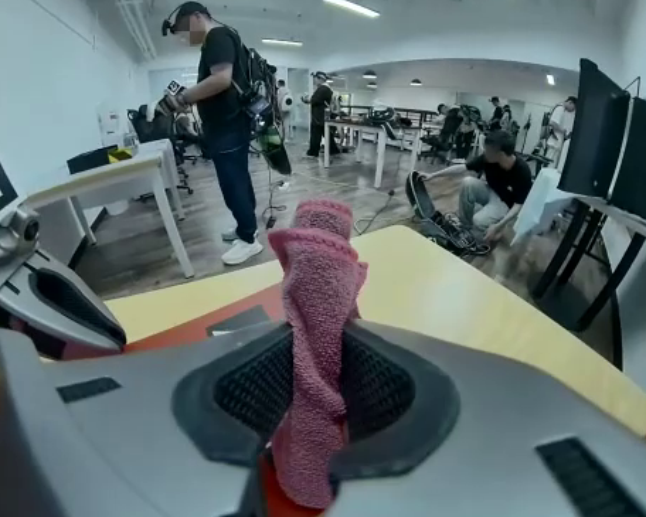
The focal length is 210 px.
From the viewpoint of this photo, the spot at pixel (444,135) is 314 centimeters away.
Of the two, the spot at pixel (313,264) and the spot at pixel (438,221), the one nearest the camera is the spot at pixel (313,264).
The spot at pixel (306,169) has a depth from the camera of 307 centimeters.
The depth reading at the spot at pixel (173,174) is 150 centimeters.
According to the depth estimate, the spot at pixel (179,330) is 17 centimeters from the camera.
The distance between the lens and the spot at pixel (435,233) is 146 centimeters.
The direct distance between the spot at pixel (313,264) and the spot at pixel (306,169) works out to 328 centimeters.
